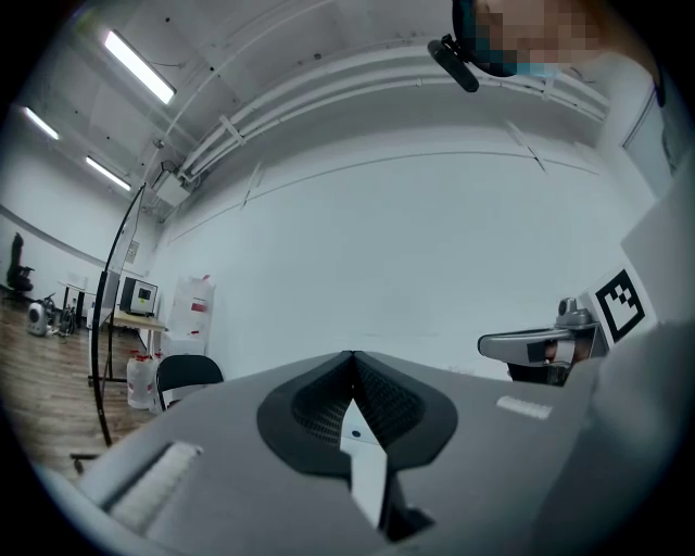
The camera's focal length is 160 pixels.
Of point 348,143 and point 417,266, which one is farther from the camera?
point 348,143
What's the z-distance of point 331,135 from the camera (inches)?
51.2 in
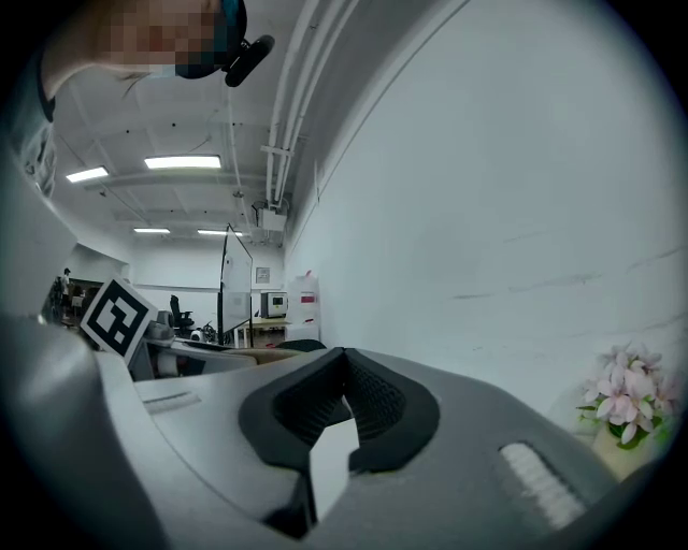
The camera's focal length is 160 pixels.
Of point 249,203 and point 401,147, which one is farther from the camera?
point 249,203
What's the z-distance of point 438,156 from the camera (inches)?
16.1 in
